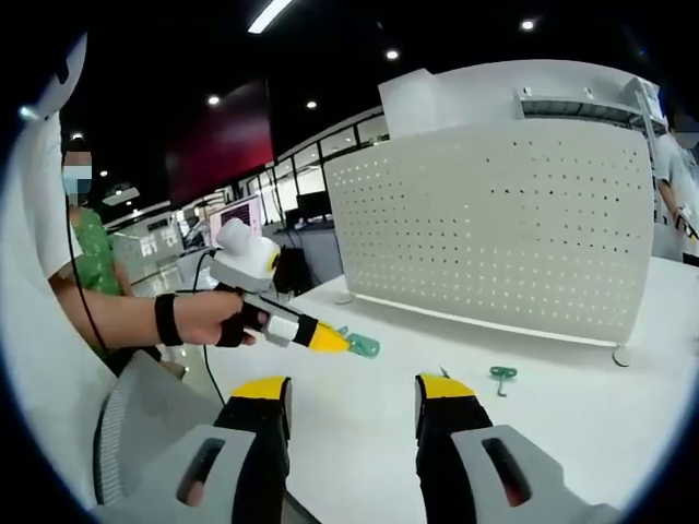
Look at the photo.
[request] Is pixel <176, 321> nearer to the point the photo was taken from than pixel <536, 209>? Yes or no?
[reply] yes
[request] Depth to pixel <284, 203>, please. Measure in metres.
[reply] 5.574 m, roughly.
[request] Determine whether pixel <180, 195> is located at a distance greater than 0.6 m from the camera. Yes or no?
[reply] yes
